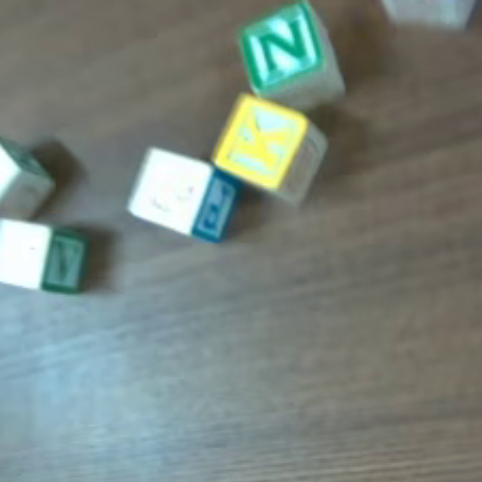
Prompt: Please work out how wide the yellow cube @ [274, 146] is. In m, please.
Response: about 0.041 m

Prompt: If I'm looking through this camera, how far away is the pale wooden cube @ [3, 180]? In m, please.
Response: about 0.331 m

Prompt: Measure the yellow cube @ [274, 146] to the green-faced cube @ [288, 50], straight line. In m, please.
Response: about 0.038 m

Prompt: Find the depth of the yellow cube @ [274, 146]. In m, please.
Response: about 0.266 m

